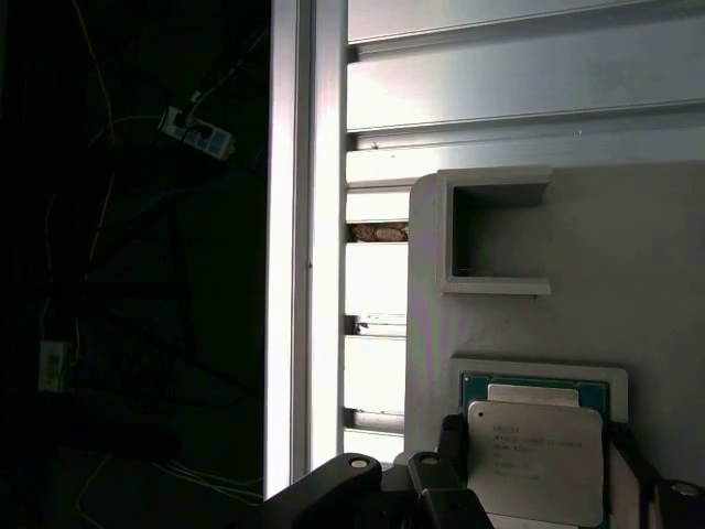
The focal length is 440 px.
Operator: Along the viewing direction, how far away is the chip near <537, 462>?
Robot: Somewhere near 151 millimeters.
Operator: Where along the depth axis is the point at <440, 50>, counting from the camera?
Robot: That's 167 millimeters.
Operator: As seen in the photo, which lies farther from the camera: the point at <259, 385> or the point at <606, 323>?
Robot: The point at <259, 385>, by depth.
